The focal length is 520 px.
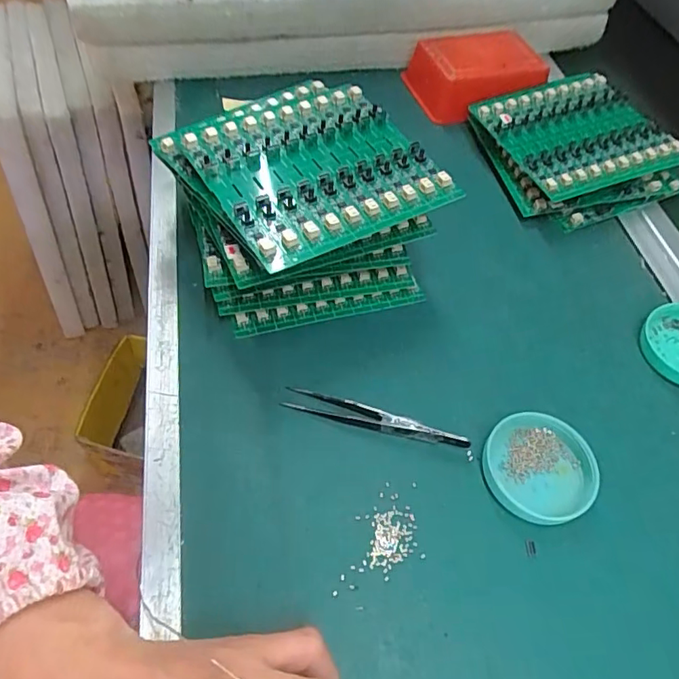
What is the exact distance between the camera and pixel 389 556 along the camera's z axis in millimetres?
285

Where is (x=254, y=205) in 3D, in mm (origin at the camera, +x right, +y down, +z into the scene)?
(-50, -79, 309)

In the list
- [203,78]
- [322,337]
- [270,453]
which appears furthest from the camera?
[203,78]

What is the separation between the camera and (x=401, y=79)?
55.7 cm

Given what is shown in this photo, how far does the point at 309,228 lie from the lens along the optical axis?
0.301 m

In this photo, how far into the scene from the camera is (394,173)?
34.2 cm

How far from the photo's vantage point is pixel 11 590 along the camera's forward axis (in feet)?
0.743

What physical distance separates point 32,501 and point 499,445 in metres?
0.257

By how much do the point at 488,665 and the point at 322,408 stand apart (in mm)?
161

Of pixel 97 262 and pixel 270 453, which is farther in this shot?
pixel 97 262

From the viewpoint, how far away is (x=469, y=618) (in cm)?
27.0

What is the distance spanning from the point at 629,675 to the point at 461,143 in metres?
0.446

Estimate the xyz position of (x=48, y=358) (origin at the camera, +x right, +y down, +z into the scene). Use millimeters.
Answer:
(-666, 43, 1199)

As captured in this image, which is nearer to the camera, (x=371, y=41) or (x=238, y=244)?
(x=238, y=244)

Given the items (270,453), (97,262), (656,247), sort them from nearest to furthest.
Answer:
(270,453) → (656,247) → (97,262)

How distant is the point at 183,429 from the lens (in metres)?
0.316

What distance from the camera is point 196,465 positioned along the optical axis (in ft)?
1.000

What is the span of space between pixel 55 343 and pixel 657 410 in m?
1.219

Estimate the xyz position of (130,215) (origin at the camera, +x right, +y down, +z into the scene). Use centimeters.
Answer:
(-40.0, -23.8, 100.3)

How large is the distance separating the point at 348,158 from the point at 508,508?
240 mm

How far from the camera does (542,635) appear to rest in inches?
10.53

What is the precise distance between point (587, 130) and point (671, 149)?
0.071 meters

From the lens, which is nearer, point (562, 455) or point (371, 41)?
point (562, 455)
